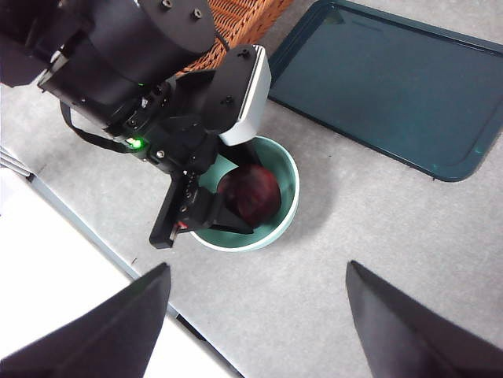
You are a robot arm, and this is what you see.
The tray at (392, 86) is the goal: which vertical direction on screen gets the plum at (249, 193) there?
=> up
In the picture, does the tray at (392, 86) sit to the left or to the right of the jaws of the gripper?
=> right
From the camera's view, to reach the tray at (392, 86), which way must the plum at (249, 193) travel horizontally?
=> right
